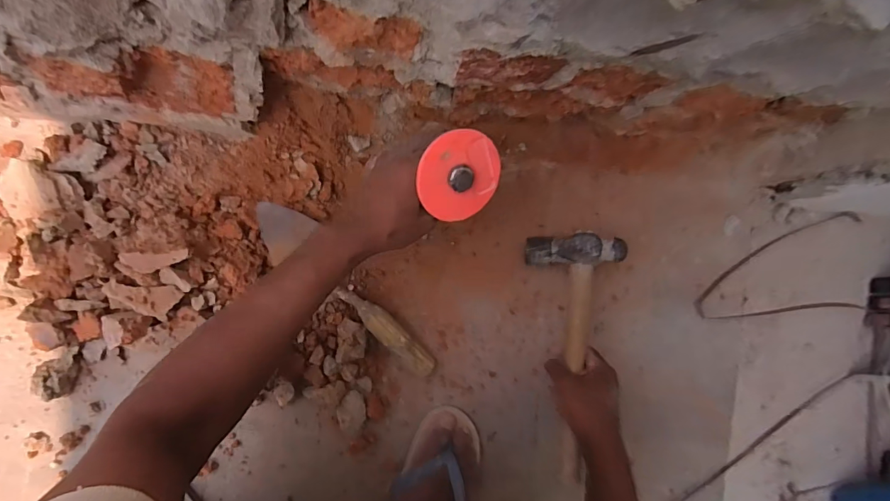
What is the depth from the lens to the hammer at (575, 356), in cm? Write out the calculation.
Opposite edges: (616, 236), (565, 479)
Real span across the line of sight ≈ 30.8 cm
Apparent span = sqrt((616 - 565)^2 + (479 - 236)^2) = 248 px
Focal length ≈ 440 px
Depth = focal length * real span / apparent span = 440 * 30.8 / 248 = 54.6 cm
